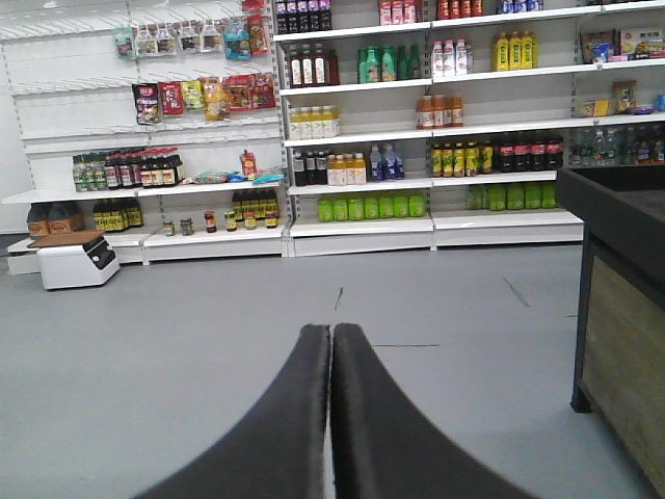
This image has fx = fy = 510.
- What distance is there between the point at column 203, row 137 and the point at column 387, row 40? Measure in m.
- 1.35 m
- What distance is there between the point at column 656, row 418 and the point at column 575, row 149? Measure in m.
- 2.44 m
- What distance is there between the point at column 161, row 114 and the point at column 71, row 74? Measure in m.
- 0.64 m
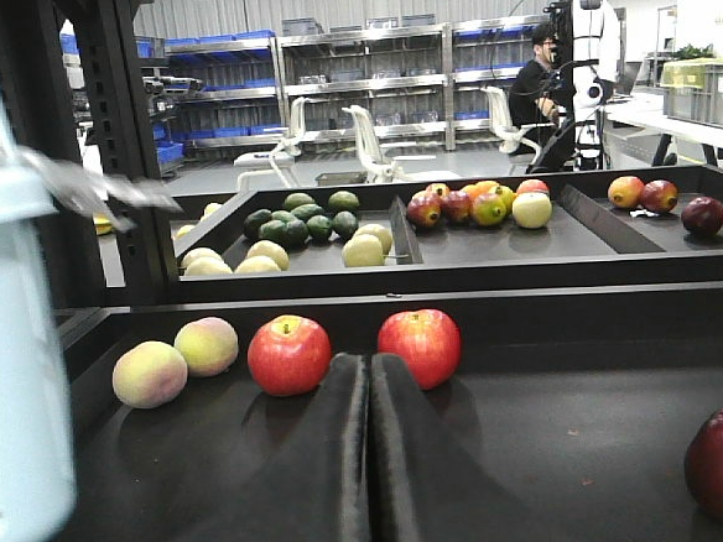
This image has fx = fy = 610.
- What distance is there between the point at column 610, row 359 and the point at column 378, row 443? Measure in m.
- 0.74 m
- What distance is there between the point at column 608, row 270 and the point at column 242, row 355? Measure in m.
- 0.54 m
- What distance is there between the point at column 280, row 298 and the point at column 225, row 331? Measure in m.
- 0.15 m
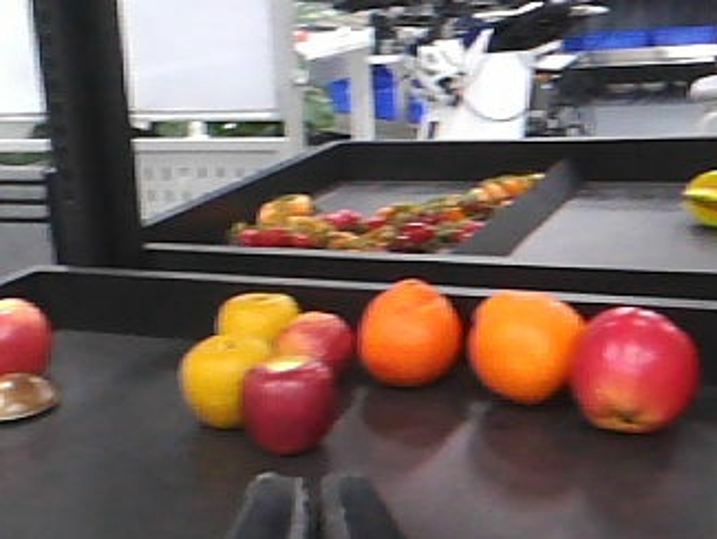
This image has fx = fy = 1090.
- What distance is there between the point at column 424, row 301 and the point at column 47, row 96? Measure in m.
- 0.45 m
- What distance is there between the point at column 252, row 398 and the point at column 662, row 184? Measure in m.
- 0.95 m
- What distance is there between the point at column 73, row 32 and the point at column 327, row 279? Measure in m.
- 0.34 m
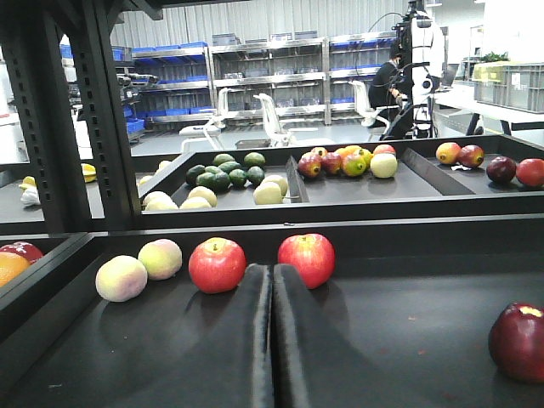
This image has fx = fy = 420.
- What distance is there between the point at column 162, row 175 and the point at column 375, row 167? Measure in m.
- 0.67 m
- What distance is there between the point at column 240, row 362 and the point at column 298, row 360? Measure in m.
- 0.01 m
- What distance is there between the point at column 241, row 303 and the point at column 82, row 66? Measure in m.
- 0.82 m
